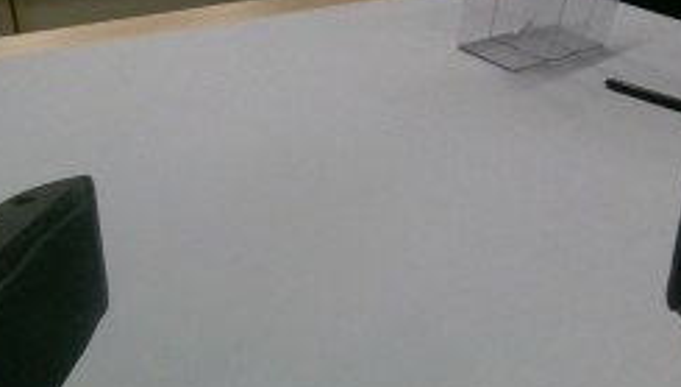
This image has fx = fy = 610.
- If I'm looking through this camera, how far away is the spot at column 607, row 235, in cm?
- 28.4cm.
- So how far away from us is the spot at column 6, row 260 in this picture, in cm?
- 6.8cm.
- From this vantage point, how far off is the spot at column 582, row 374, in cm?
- 21.3cm.
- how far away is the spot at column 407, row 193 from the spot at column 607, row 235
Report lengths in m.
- 0.094m.
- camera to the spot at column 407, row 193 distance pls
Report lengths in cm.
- 29.6cm.
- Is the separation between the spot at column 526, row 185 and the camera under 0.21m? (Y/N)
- N.
